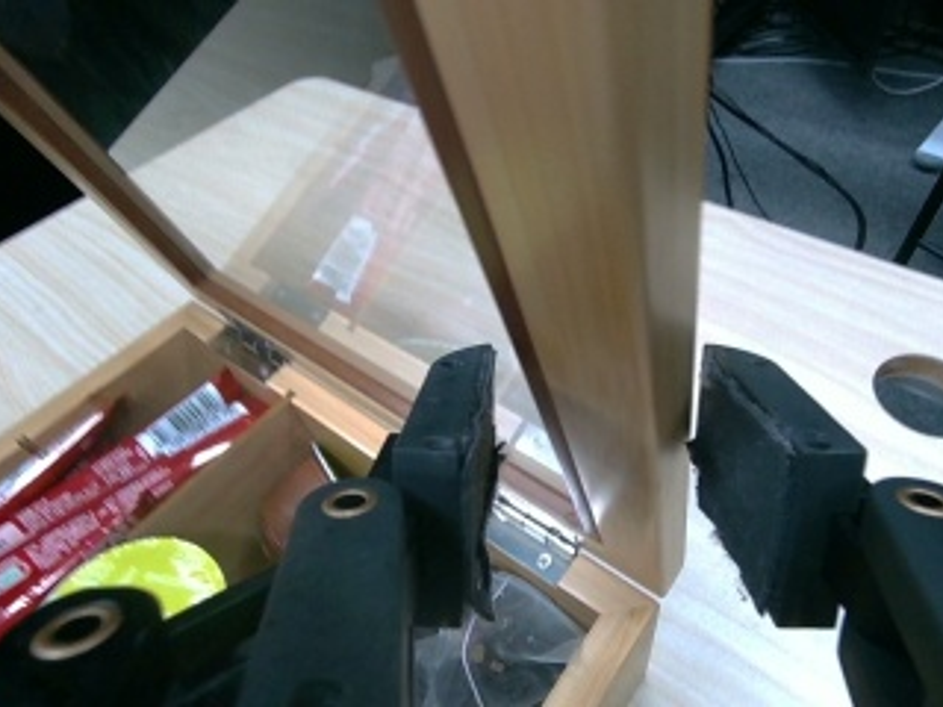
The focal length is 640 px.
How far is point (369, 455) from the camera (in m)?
0.217
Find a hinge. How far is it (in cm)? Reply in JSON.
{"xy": [531, 537], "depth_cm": 19.5}
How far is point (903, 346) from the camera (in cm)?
32.7
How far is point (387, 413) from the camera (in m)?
0.223
